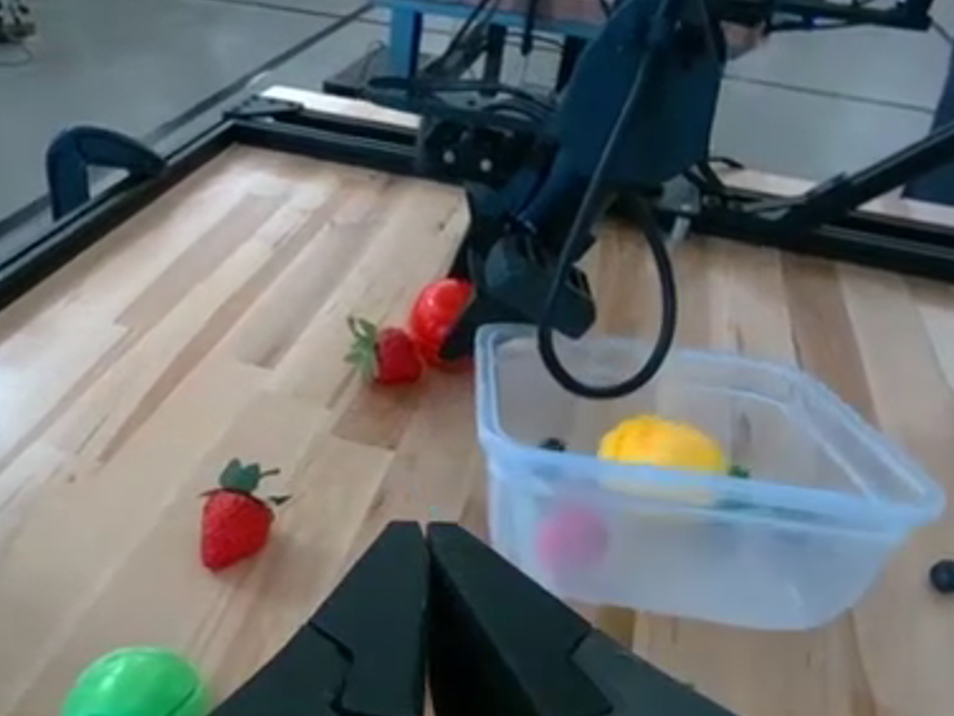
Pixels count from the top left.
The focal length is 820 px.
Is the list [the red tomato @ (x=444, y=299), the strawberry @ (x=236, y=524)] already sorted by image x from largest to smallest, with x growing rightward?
Yes
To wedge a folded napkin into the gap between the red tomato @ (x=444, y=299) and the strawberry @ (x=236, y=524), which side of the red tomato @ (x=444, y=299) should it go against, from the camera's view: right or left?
Left
